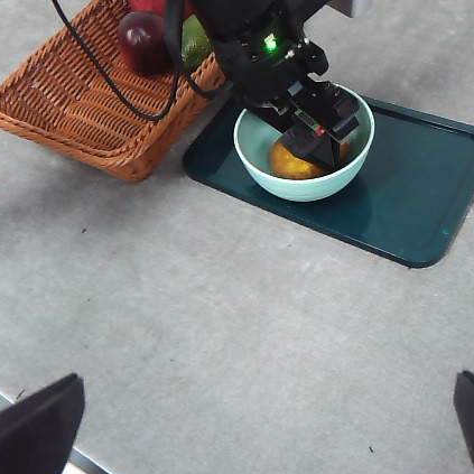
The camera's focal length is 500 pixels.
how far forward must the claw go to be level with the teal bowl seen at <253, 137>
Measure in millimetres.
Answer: 365 mm or so.
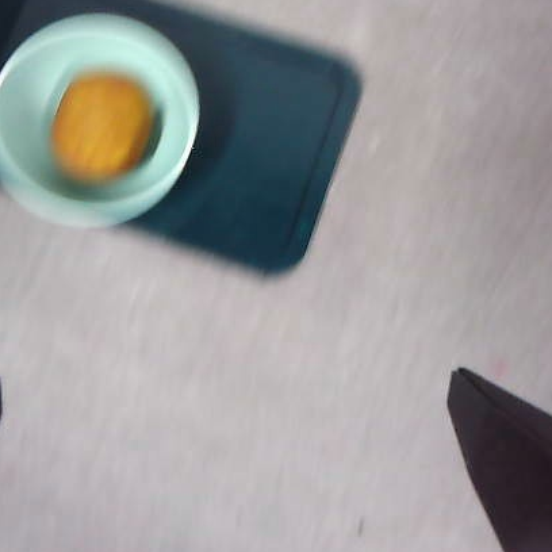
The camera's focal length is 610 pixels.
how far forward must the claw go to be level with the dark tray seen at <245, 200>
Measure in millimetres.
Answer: 283 mm or so.
